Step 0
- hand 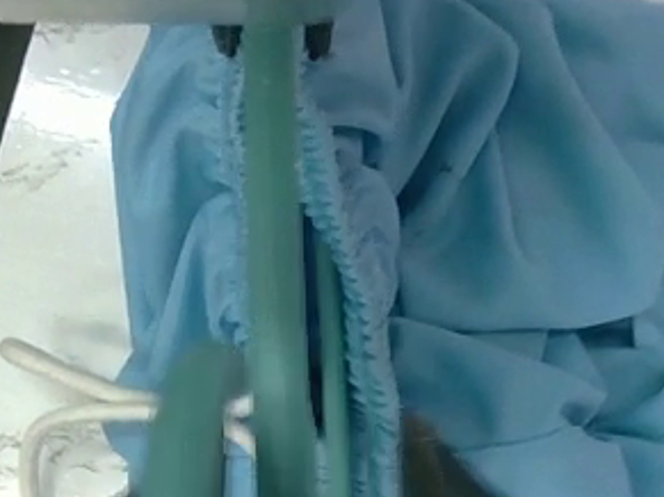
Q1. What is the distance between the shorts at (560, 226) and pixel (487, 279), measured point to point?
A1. 3.2 centimeters.

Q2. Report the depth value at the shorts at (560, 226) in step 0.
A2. 30.0 centimeters.

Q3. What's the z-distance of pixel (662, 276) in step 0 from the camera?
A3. 32.3 centimeters.

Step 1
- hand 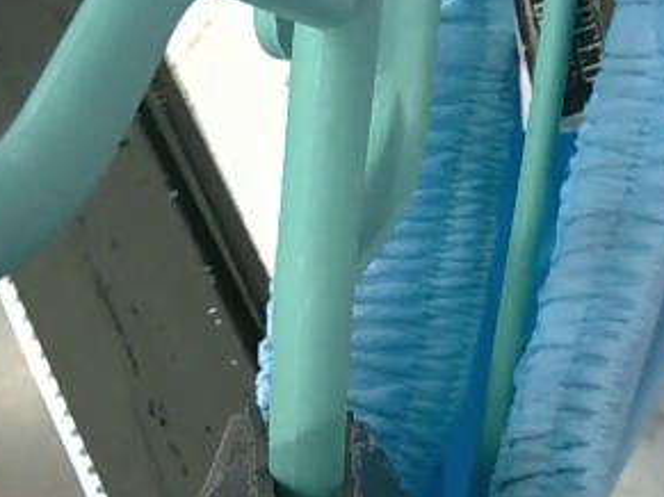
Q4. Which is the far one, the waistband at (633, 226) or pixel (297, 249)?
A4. The waistband at (633, 226).

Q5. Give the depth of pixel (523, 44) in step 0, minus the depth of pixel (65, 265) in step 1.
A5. -14.5 centimeters.

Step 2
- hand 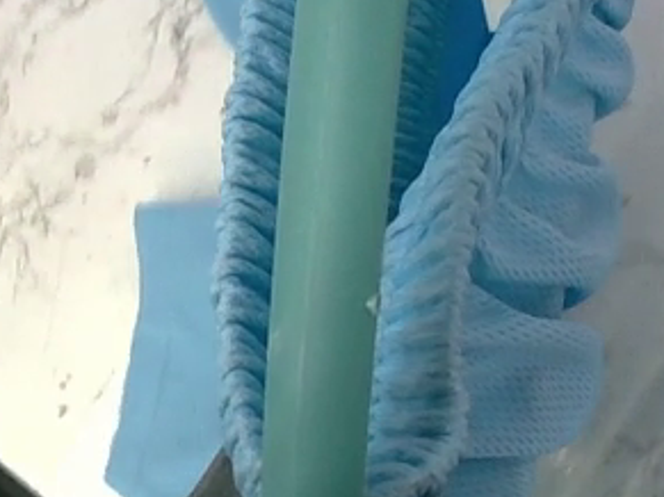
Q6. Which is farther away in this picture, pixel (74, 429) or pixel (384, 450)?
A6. Pixel (74, 429).

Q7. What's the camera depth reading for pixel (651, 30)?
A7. 44.5 centimeters.

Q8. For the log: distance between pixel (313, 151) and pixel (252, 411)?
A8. 4.0 centimeters.

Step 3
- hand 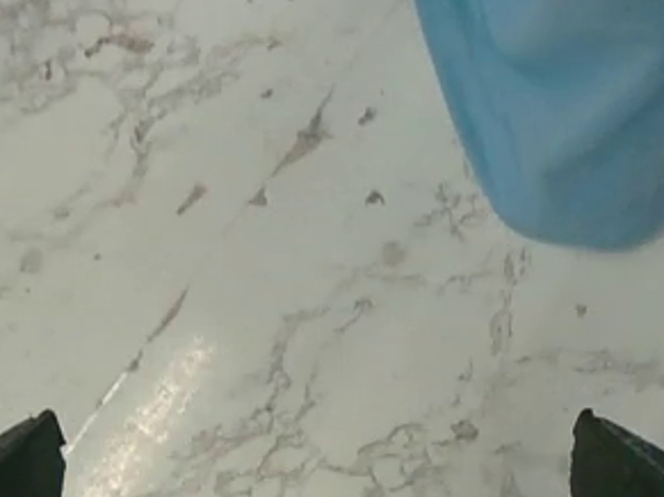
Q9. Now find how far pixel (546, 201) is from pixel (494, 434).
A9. 11.4 centimeters.

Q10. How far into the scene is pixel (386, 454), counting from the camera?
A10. 42.9 centimeters.

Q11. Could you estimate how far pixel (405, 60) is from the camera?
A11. 49.0 centimeters.

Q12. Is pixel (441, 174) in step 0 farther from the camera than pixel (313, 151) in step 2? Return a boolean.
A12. True

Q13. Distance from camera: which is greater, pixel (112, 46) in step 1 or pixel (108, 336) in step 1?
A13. Pixel (108, 336) in step 1.

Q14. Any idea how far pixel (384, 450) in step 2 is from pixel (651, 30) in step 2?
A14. 38.9 centimeters.

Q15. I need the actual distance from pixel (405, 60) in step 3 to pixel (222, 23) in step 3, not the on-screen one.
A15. 10.5 centimeters.

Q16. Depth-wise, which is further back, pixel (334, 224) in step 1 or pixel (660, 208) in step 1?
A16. Pixel (660, 208) in step 1.

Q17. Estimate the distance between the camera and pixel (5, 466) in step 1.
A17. 48.0 centimeters.

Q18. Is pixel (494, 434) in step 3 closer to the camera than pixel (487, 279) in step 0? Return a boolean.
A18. False

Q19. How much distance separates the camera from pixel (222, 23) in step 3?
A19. 50.9 centimeters.

